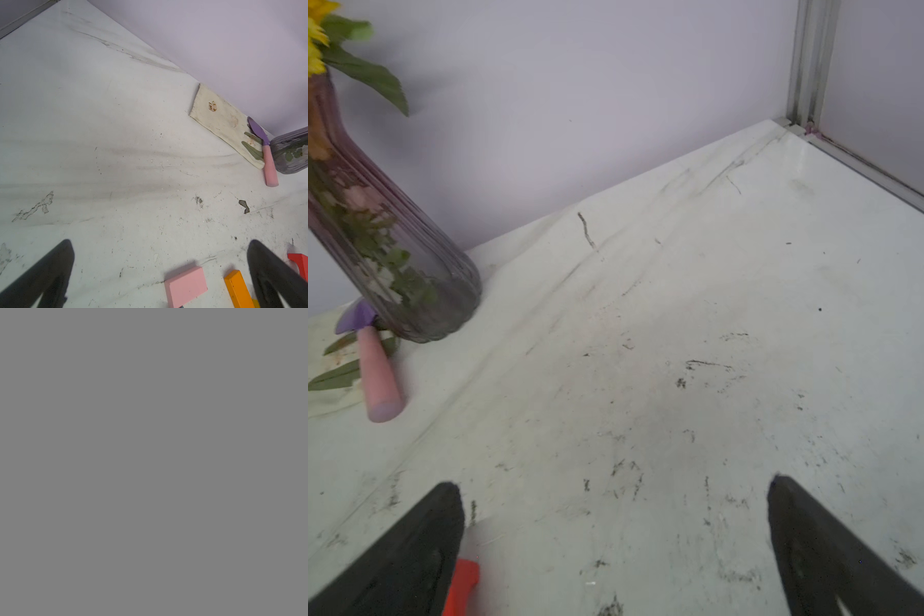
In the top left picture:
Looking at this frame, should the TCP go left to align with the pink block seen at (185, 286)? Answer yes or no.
no
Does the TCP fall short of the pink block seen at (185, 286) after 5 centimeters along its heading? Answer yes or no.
yes
